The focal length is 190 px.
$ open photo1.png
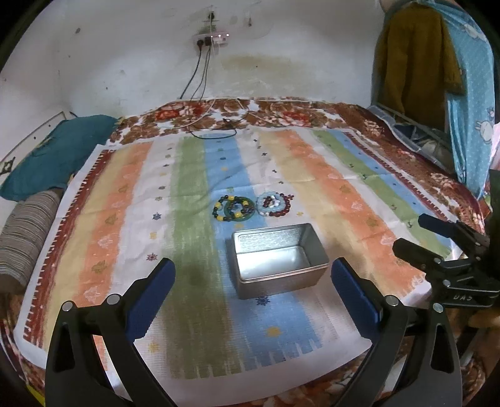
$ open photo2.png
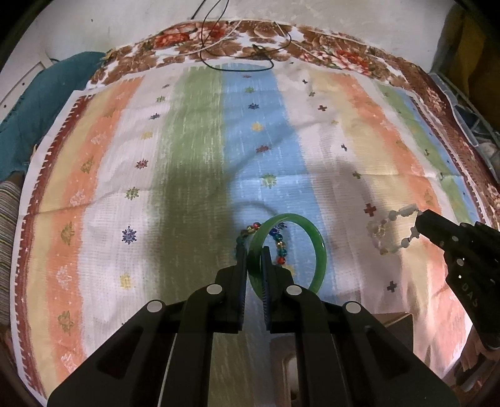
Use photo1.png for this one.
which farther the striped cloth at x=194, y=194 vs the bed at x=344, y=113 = bed
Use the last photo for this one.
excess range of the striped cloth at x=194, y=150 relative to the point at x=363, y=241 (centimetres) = 4.9
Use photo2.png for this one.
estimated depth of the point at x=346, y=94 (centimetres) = 39.1
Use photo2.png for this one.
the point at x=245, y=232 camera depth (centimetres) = 22.1
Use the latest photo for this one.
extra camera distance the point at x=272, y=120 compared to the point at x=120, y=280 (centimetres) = 13.5
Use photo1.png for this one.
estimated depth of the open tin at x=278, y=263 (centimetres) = 33.6
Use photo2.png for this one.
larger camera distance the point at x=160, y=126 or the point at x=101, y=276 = point at x=160, y=126
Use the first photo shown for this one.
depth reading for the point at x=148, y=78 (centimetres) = 75.1
